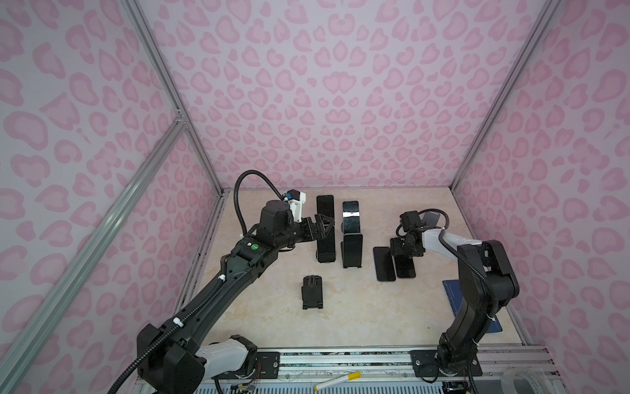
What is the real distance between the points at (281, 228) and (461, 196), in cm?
102.8
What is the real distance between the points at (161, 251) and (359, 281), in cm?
71.1
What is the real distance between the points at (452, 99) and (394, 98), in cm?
22.2
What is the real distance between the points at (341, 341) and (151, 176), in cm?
78.3
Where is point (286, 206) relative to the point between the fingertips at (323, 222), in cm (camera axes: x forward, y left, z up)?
-16.6, 8.7, 4.7
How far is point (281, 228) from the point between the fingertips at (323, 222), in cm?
19.4
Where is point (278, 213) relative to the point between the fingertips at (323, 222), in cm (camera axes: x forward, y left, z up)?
-18.9, 10.1, 3.1
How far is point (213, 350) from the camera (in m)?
0.531
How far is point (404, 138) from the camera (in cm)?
106.1
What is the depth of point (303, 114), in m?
0.970
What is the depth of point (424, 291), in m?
0.902
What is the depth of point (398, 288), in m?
0.910
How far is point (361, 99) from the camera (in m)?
0.933
